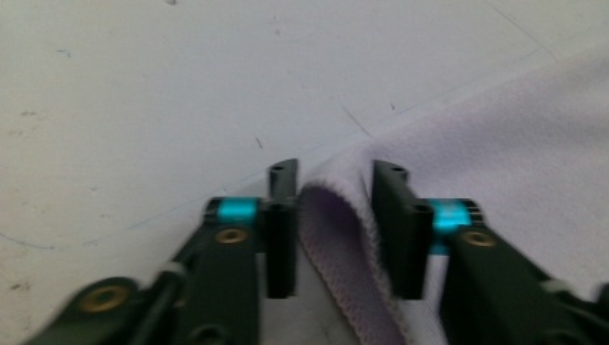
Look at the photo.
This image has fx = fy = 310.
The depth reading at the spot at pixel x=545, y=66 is 18 centimetres.
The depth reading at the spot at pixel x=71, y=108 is 12 centimetres.
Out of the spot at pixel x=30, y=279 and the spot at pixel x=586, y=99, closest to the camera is the spot at pixel x=30, y=279.
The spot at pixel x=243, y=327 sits 5 centimetres from the camera.
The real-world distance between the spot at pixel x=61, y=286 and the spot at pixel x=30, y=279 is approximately 1 centimetre.
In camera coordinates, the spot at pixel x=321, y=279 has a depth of 9 centimetres.
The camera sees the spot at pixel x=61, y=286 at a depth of 9 centimetres.
